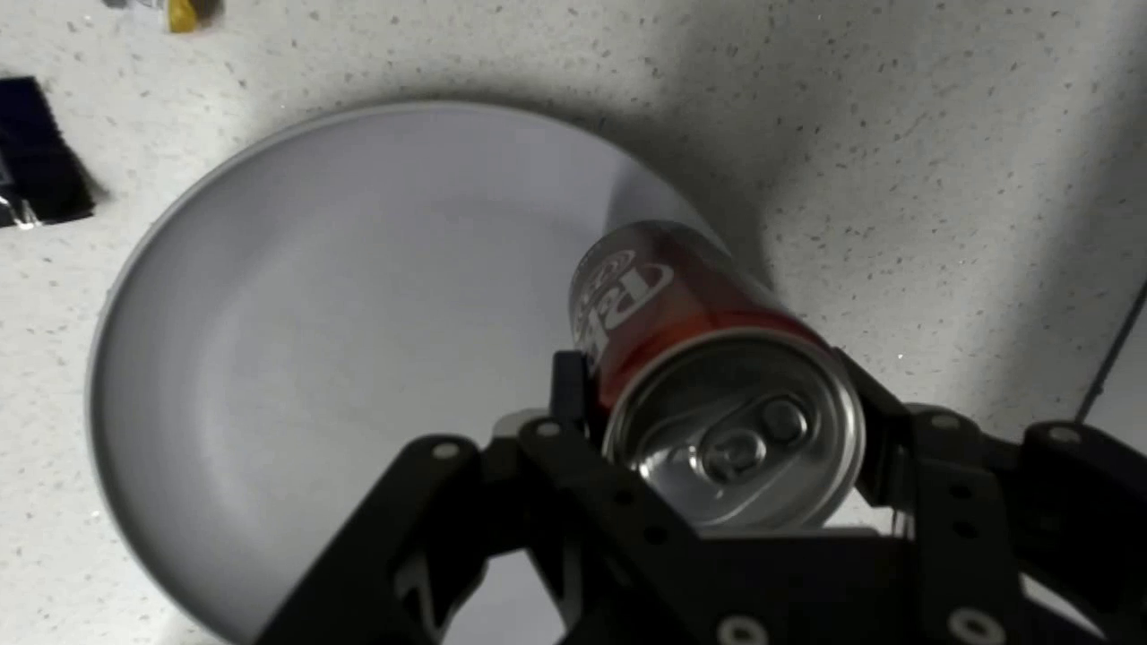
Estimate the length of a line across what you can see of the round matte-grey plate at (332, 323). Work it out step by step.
Physical size ≈ 22.3 cm
Opposite edges: (109, 504), (575, 129)
Apparent size = √((575 - 109)² + (504 - 129)²) = 598 px
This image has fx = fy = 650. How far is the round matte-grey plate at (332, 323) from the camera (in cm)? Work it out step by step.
Depth = focal length · physical size / apparent size = 650 · 22.3 / 598 = 24.2 cm
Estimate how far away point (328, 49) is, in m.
0.219
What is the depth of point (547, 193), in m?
0.241
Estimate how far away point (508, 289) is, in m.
0.255
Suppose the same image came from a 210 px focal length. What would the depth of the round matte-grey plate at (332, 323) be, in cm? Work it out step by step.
Depth = focal length · physical size / apparent size = 210 · 22.3 / 598 = 7.8 cm
